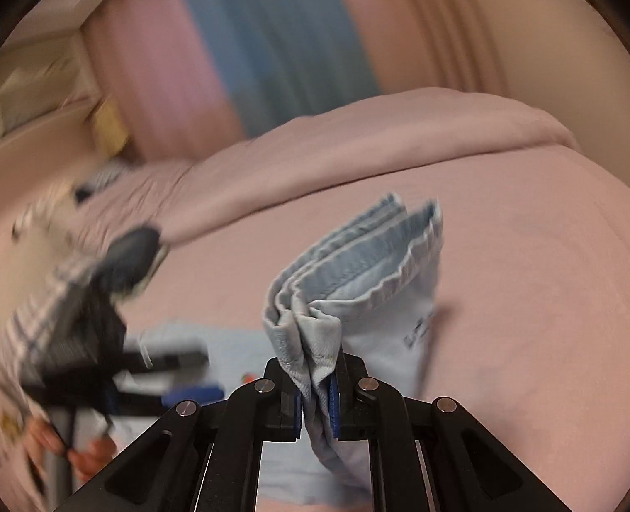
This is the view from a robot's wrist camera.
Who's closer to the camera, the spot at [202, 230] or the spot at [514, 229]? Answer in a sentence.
The spot at [514, 229] is nearer.
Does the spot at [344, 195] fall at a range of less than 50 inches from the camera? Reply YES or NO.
YES
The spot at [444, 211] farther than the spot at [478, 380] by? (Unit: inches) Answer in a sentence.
It's 7.0 inches deeper.
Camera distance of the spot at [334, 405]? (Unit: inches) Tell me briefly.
2.9 inches or so.
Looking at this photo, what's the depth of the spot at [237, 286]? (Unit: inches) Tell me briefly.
Looks like 14.2 inches.
